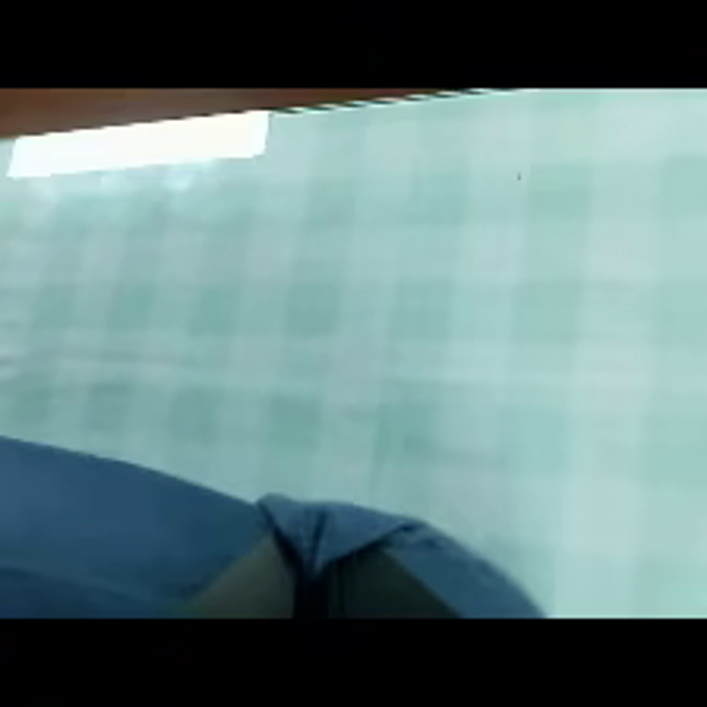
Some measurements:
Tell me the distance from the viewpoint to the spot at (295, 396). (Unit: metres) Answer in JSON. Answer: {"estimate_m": 0.496}
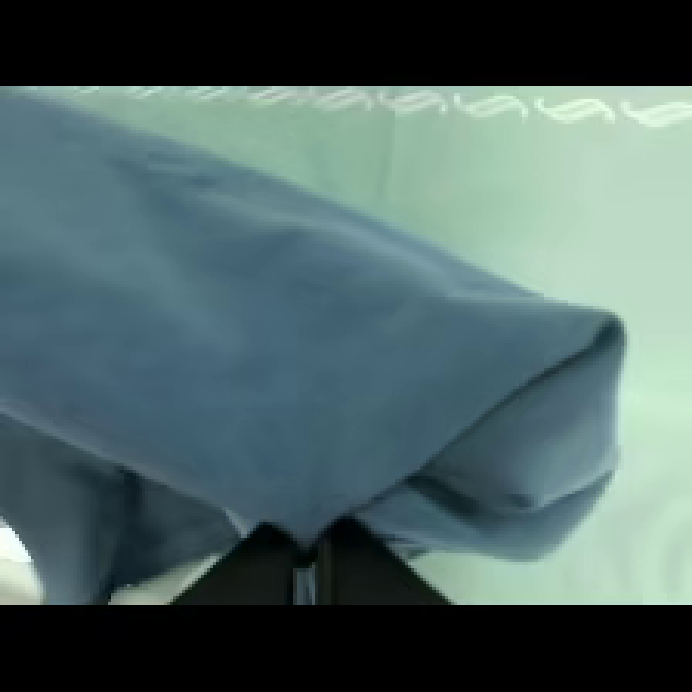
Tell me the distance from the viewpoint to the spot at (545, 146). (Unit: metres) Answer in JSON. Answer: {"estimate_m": 0.307}
